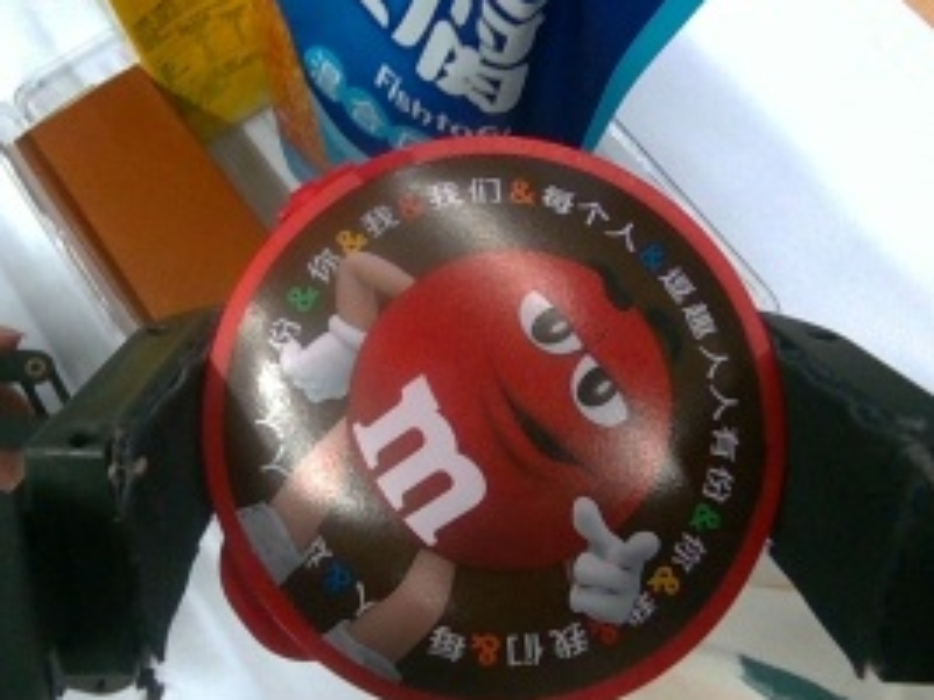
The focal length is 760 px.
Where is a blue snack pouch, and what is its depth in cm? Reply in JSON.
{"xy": [467, 19], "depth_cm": 15.0}
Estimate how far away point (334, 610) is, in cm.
8.3
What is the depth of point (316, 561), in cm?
8.3
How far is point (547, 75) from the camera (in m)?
0.159
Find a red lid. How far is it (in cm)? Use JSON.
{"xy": [498, 407], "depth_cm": 8.4}
